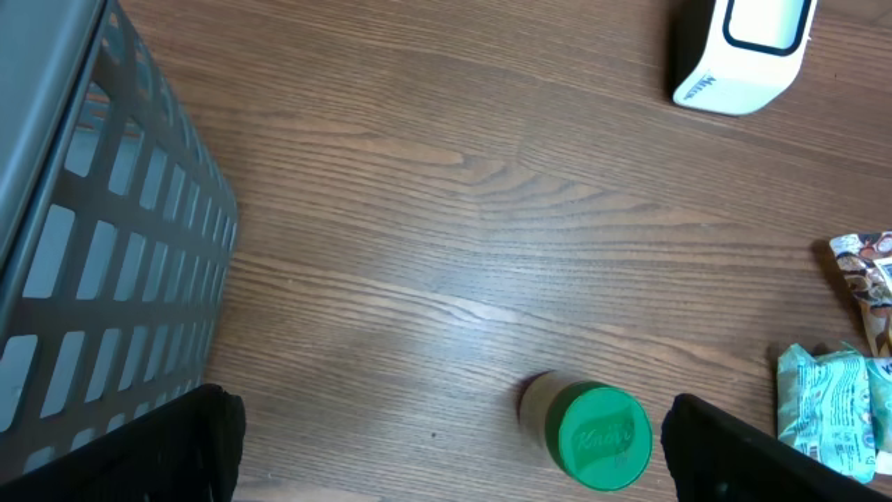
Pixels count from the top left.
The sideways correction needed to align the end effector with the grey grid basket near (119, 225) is 0.113 metres to the left.
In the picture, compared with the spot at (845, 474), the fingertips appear higher.
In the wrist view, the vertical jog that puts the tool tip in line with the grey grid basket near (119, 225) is 0.013 metres up.
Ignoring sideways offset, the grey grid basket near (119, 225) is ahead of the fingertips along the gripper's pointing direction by 0.072 metres.
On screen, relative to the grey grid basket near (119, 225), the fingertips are lower.
